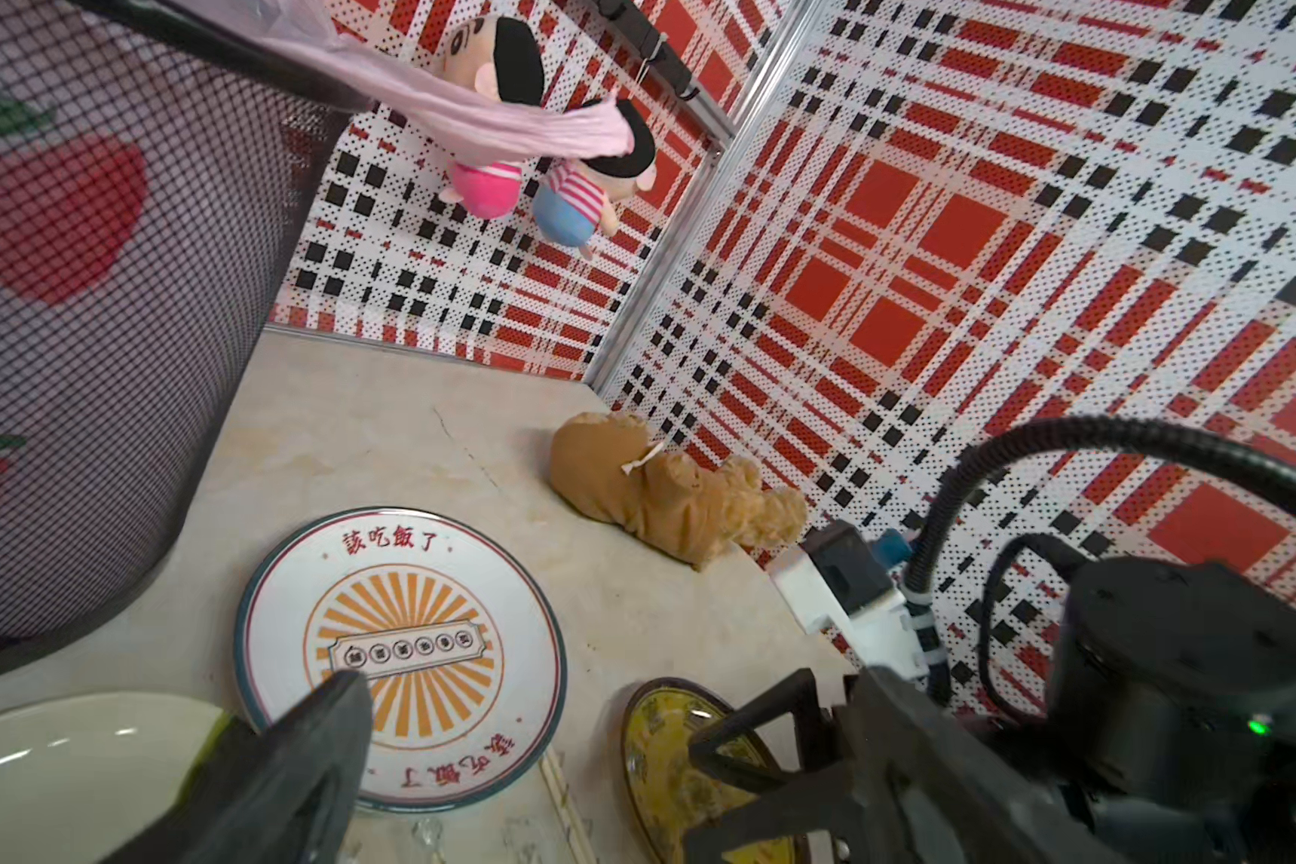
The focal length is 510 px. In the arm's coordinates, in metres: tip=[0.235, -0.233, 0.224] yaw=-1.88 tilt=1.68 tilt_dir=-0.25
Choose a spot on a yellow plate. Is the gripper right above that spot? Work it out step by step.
Yellow plate: pixel (673, 793)
Where the gripper would land: below the picture
Offset right in the picture: about 0.168 m
Offset up in the picture: about 0.165 m
Picture right, in the arm's axes = (cos(yaw), sin(yaw)) = (cos(-1.88), sin(-1.88)) = (-0.304, -0.953)
Picture up, in the arm's axes = (-sin(yaw), cos(yaw)) = (0.953, -0.304)
Move = offset right * picture right + offset up * picture up = 0.168 * (-0.304, -0.953) + 0.165 * (0.953, -0.304) = (0.106, -0.210) m
Goal = tip + move = (0.235, -0.233) + (0.106, -0.210) = (0.341, -0.443) m
Distance to move = sqrt(0.106^2 + (-0.210)^2) = 0.235 m
Lined up (within 0.02 m)? 0.235 >= 0.02, so no
